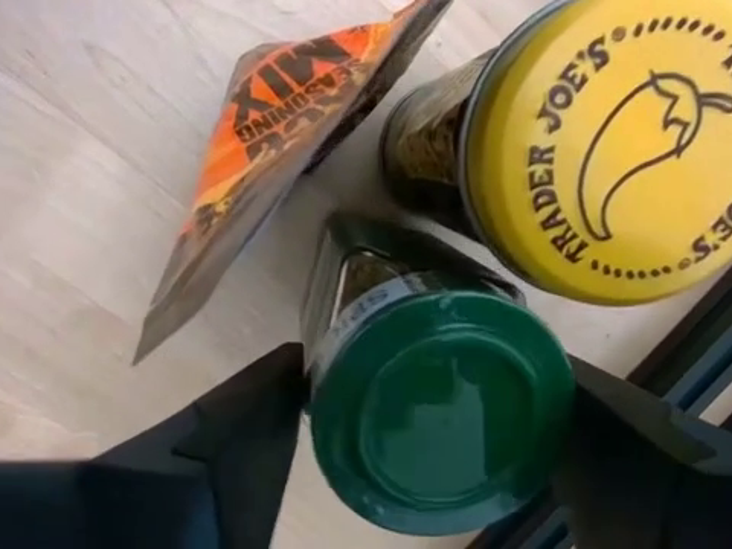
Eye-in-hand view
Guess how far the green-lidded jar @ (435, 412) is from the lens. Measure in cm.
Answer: 7.7 centimeters
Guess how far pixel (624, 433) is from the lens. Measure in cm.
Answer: 7.1 centimeters
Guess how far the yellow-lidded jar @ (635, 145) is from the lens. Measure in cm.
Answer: 7.1 centimeters
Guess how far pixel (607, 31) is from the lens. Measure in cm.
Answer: 6.6 centimeters
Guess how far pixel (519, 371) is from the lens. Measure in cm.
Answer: 7.7 centimeters
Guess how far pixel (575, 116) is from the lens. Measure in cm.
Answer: 6.9 centimeters
